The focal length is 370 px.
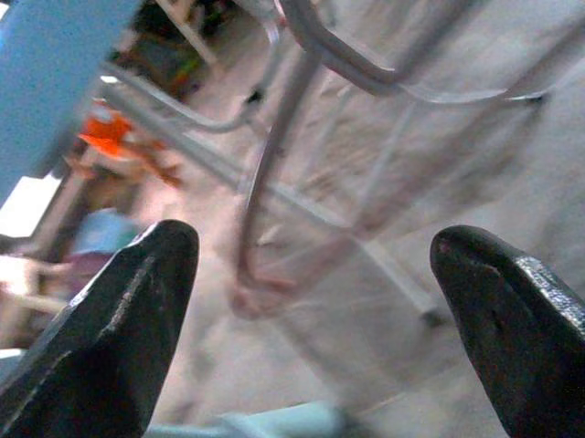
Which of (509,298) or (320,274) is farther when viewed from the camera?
(320,274)

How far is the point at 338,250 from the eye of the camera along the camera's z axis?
3.083 feet

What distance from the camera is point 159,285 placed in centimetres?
7.3

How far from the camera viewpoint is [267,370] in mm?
945

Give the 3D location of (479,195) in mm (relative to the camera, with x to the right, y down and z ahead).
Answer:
(384, -48, 775)

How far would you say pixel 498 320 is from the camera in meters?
0.07

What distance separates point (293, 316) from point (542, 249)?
57.1 centimetres

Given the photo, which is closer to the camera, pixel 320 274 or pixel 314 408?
pixel 314 408

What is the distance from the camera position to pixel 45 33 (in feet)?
0.59

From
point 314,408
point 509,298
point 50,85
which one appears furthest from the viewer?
point 314,408

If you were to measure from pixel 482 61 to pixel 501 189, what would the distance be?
0.33 meters

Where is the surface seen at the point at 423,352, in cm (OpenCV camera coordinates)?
(25.3, 26.7, 73.4)

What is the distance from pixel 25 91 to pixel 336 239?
2.695ft

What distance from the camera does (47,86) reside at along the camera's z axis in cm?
18.7

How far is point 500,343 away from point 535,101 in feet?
2.88

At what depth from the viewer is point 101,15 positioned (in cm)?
19.4

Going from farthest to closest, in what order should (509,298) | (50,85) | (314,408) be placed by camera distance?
(314,408) > (50,85) > (509,298)

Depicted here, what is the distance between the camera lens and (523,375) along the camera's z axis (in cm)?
6.6

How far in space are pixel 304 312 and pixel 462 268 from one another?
878mm

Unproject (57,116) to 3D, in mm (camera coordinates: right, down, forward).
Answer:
(-129, -55, 198)

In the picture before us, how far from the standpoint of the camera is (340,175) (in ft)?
3.41

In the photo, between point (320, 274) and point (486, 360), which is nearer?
point (486, 360)

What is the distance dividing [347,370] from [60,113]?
2.515 ft
